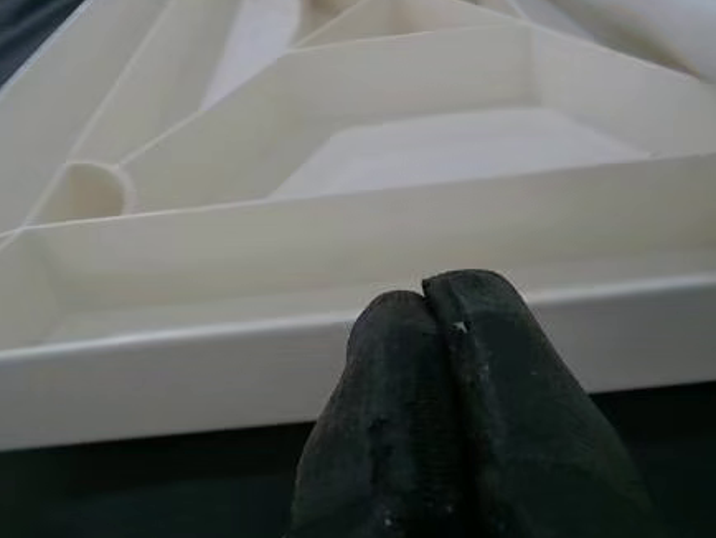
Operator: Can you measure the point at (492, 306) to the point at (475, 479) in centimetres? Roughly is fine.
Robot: 2 centimeters
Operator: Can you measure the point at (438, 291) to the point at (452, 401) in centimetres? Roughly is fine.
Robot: 2 centimeters
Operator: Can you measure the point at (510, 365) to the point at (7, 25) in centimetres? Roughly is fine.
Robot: 49 centimeters
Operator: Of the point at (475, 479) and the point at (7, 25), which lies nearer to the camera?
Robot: the point at (475, 479)
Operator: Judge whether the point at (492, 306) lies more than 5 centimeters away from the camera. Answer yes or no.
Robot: yes
